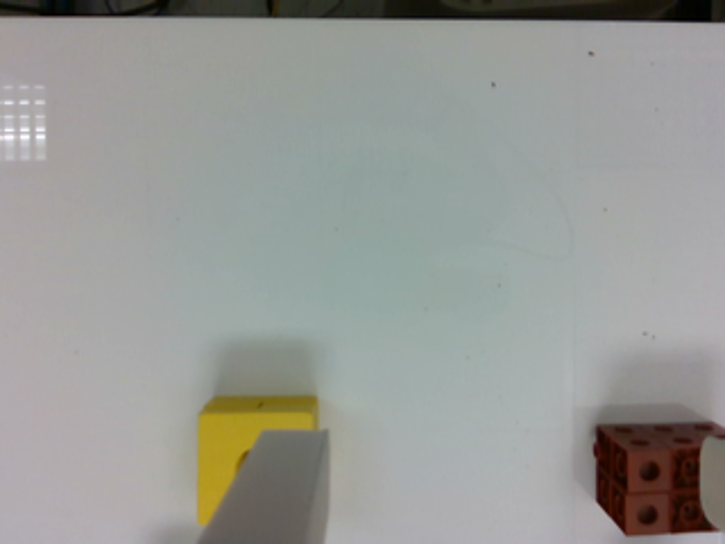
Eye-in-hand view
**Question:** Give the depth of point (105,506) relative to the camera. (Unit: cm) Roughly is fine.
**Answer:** 33 cm.

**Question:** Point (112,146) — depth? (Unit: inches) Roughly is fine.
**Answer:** 13 in.

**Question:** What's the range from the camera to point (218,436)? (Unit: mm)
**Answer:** 302 mm.

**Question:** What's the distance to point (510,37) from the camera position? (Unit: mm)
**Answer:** 324 mm.

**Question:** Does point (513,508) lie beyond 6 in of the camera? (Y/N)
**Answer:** Y.

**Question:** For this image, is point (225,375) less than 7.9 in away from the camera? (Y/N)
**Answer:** N.

